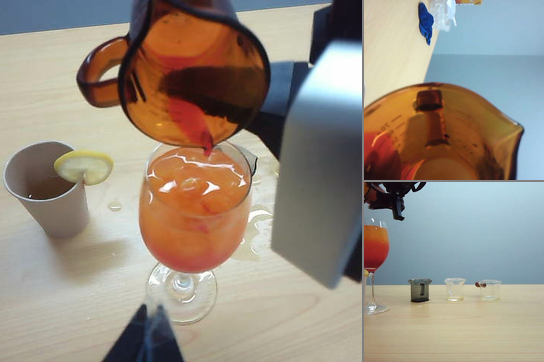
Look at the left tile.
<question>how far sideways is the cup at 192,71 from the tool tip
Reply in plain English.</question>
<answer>Measured left/right from the fingertips, the cup at 192,71 sits 0.5 inches to the right.</answer>
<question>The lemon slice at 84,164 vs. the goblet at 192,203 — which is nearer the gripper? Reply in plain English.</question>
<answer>Of the two candidates, the lemon slice at 84,164 and the goblet at 192,203, the one nearest the TCP is the goblet.</answer>
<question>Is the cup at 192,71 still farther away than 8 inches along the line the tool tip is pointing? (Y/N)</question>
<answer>N</answer>
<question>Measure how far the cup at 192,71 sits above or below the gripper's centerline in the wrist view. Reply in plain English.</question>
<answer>The up/down move of the end effector in its own frame that lines it up with the cup at 192,71 is 2.0 inches up.</answer>
